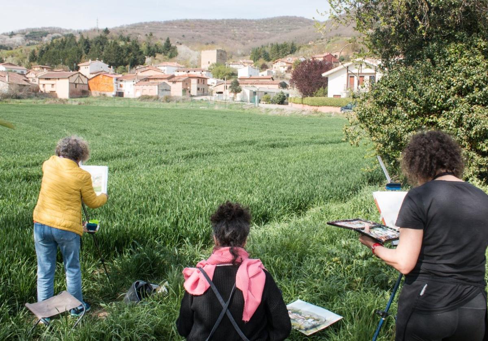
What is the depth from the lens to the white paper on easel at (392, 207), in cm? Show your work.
Opposite edges: (390, 191), (390, 227)
Real size parallel to the image plane ~ 26.6 cm
Size in the image = 227 - 191 = 36 px
Focal length ~ 410 px
Depth = focal length * real size / size in the image = 410 * 26.6 / 36 = 302.9 cm
